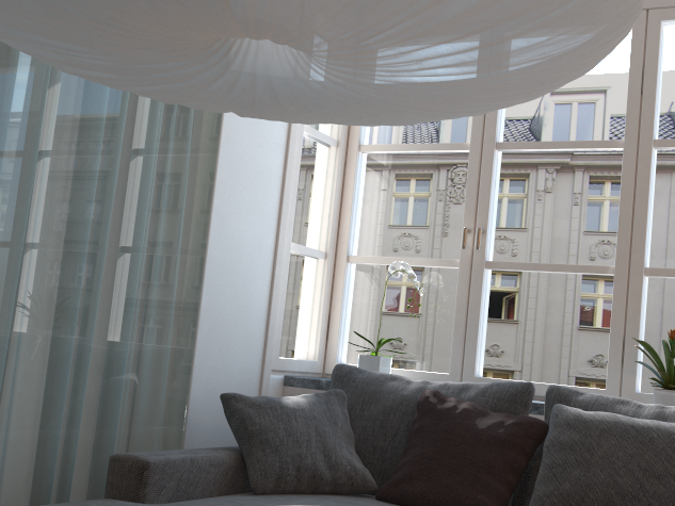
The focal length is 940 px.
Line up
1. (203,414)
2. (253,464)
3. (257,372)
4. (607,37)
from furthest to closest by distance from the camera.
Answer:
(257,372) > (203,414) > (253,464) > (607,37)

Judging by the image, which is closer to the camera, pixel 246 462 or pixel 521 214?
pixel 246 462

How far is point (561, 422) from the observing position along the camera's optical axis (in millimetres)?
3045

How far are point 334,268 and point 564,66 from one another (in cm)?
271

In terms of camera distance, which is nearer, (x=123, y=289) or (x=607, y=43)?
(x=607, y=43)

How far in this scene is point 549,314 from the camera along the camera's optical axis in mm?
60927

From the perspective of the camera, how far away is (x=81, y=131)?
3.06 metres

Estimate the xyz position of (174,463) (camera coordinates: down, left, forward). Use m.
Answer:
(0.65, 0.50, 2.94)

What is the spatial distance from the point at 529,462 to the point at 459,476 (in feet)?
1.17

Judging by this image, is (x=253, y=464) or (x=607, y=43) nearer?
(x=607, y=43)

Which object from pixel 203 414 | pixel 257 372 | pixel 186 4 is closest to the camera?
pixel 186 4

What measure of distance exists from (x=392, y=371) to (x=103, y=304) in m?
1.49

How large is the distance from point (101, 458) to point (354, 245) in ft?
128

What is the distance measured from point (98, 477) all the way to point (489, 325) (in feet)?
200

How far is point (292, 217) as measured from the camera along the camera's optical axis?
411 cm

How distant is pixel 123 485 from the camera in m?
2.86

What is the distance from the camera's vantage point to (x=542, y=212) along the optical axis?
204 ft

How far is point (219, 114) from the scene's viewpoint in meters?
3.66

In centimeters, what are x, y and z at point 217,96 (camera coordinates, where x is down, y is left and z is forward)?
(-34, 26, 210)

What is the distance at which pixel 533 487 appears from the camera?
10.2 ft

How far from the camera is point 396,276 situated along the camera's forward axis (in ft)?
13.4

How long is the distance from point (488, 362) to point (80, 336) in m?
60.8

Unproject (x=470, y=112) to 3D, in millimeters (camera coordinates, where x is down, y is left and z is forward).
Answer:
(-313, -297, 2087)
